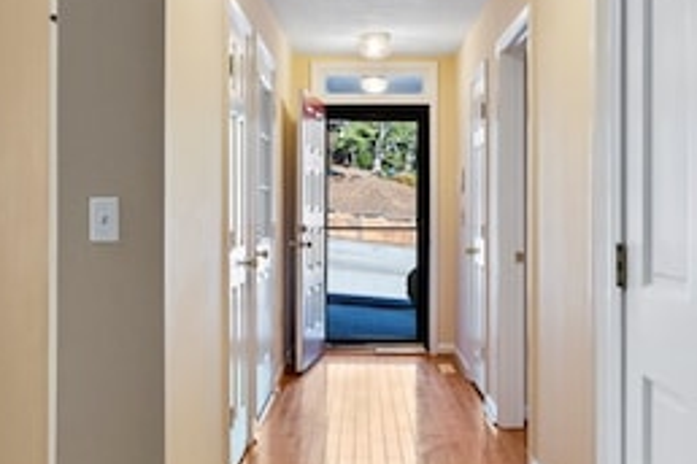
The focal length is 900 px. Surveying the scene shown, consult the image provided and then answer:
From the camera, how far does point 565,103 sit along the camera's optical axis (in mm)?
3237

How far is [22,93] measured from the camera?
1331 millimetres

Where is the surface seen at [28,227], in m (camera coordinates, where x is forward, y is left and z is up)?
(1.36, 0.48, 0.01)

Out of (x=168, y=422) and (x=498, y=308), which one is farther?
(x=498, y=308)

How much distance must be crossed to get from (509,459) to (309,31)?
332 centimetres

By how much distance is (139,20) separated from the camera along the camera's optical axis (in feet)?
8.29

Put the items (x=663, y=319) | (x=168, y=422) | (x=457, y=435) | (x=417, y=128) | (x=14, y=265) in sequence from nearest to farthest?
(x=14, y=265) → (x=663, y=319) → (x=168, y=422) → (x=457, y=435) → (x=417, y=128)

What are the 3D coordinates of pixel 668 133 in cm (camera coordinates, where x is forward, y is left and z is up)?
(160, -57, 17)

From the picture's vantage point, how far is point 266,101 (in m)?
5.09

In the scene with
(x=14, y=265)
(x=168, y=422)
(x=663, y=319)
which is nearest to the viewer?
(x=14, y=265)

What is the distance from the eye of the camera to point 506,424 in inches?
184

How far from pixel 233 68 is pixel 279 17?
1951mm

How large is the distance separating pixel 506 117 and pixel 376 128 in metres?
3.88

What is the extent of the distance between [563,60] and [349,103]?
4015 mm

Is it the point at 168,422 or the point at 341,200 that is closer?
the point at 168,422

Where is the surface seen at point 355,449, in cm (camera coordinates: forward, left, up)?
(426, -3, -103)

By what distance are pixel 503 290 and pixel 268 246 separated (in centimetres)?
137

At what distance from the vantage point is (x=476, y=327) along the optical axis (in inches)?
224

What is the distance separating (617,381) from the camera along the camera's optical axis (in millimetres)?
1850

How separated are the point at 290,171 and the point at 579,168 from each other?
3.46 metres

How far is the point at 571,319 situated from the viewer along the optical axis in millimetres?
3163

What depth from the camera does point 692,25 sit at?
145cm
